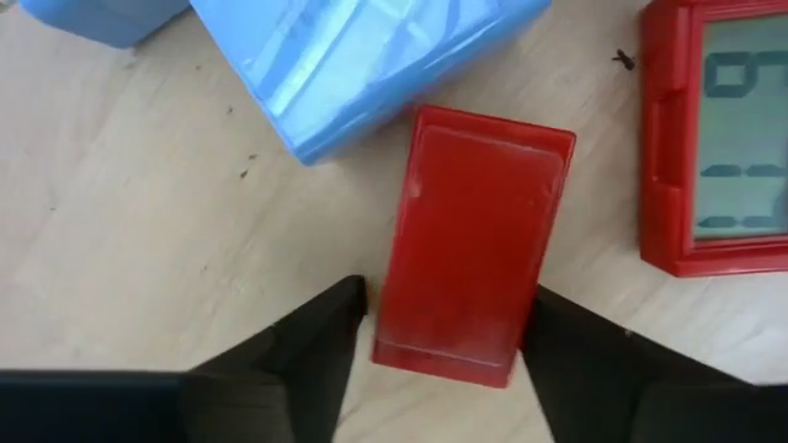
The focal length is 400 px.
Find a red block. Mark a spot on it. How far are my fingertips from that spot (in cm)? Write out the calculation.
Where the fingertips would meet: at (434, 294), depth ≈ 11.0 cm
Red block: at (488, 164), depth ≈ 7.7 cm
Forward = object depth − fingertip depth = 7.7 − 11.0 = -3.3 cm
Right of the fingertips ≈ 0.7 cm
Down from the fingertips ≈ -3.1 cm
Straight-line distance = √(forward² + right² + down²) = √((-3.3)² + 0.7² + (-3.1)²) = 4.6 cm
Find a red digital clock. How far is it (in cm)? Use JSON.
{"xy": [715, 41], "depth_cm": 8.1}
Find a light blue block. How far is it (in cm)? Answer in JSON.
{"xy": [335, 59], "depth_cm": 6.8}
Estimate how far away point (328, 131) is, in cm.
6.9
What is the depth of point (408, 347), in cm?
8.6
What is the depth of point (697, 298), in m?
0.101
